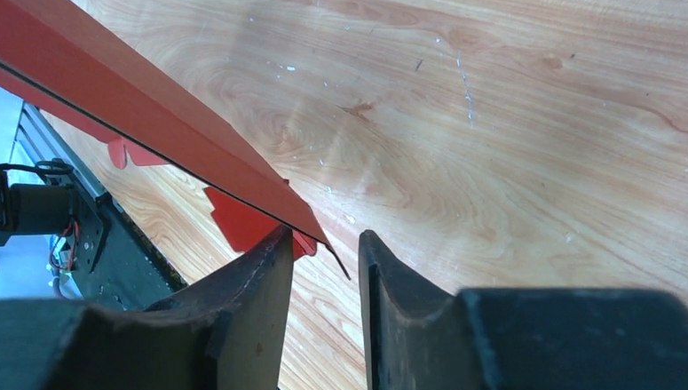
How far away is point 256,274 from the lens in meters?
0.094

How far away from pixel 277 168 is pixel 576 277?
0.202 meters

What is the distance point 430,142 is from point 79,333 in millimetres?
204

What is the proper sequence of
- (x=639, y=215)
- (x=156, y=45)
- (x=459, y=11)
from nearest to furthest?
(x=639, y=215), (x=459, y=11), (x=156, y=45)

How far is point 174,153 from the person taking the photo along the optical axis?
100 millimetres

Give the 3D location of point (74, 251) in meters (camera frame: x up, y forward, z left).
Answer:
(-0.072, 0.472, 0.340)

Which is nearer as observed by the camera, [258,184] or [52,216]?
[258,184]

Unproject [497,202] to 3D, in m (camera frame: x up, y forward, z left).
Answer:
(-0.004, 0.196, -0.079)

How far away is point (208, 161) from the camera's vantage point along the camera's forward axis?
11.0 cm

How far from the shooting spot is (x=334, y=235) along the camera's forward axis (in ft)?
0.836

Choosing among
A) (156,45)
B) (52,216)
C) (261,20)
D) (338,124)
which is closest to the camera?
(338,124)

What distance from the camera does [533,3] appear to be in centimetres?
19.0

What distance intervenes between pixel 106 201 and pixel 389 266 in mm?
462

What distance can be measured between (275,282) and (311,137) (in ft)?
0.582

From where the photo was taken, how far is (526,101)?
7.49 inches

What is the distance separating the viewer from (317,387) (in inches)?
10.10

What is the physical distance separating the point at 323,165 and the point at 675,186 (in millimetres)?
185

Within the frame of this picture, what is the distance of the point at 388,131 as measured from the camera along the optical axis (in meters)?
0.235

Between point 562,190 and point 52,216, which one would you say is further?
point 52,216

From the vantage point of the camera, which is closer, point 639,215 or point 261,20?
point 639,215

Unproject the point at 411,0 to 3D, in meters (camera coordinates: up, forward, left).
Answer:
(0.119, 0.230, -0.041)

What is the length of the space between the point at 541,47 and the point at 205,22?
29.6 centimetres

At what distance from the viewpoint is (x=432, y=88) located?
0.219 metres
